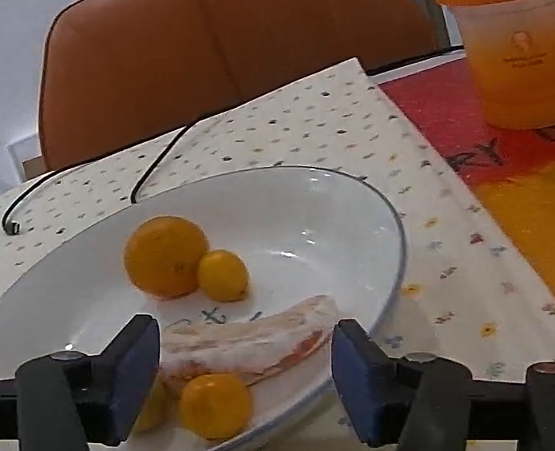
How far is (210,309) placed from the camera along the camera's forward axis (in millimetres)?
287

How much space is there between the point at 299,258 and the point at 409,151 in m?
0.121

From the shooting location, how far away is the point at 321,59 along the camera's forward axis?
700mm

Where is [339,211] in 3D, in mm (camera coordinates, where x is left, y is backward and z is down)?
(-29, -281, -6)

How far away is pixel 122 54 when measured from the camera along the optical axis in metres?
0.654

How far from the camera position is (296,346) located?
0.222 metres

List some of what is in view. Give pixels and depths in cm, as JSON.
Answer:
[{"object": "white plate", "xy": [338, 219], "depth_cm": 28.0}, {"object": "small orange", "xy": [216, 405], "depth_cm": 20.5}]

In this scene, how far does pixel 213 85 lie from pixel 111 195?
275 millimetres

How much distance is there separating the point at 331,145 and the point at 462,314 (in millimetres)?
216

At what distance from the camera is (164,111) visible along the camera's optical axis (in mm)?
671

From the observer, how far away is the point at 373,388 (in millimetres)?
101

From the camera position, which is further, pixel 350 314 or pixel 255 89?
pixel 255 89

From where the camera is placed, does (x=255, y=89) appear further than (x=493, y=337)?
Yes

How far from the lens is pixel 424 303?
0.808ft

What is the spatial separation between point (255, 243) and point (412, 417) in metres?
0.235

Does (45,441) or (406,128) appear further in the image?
(406,128)

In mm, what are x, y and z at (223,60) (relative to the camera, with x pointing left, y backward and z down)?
(66, -709, -202)

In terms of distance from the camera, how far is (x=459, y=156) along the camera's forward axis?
0.359 m
